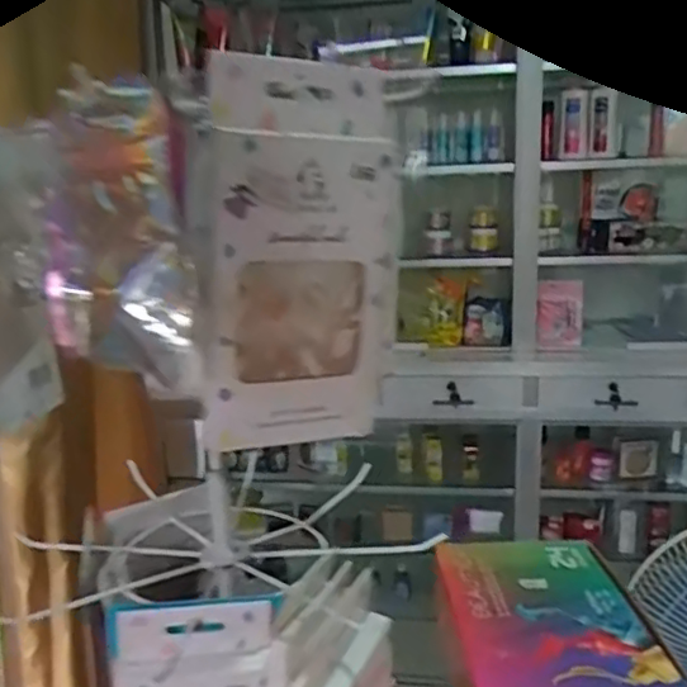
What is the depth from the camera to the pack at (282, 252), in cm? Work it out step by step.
Edge pixels: (289, 58), (289, 446)
Physical span across the line of sight ≈ 14.8 cm
Span in pixels = 446 - 58 = 388 px
Focal length ≈ 730 px
Distance = focal length · physical span / span in pixels = 730 · 14.8 / 388 = 27.8 cm
